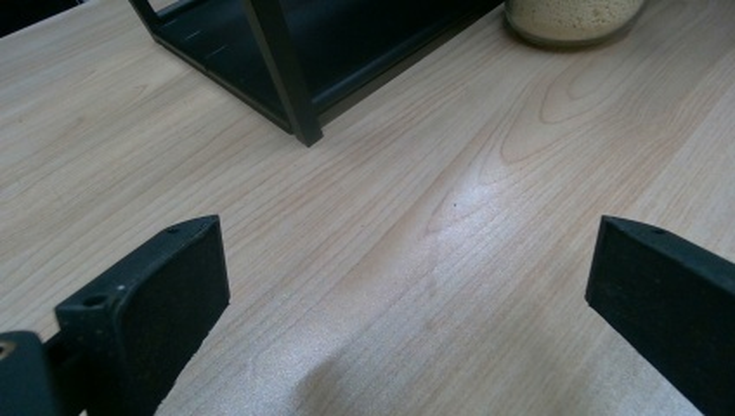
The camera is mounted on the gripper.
* **d_depth(pixel <259, 163>, the rack leg near <286, 73>):** 1.1 in
* **d_depth(pixel <260, 179>, pixel <585, 305>):** 2.4 in
* **estimated depth of pixel <340, 56>:** 8.4 in
* **pixel <617, 364> depth:** 4.1 in
* **distance from camera to pixel <562, 32>:** 7.5 in
* **range pixel <617, 364> to the rack leg near <286, 73>:** 6.0 in
* **pixel <682, 285> depth:** 2.6 in
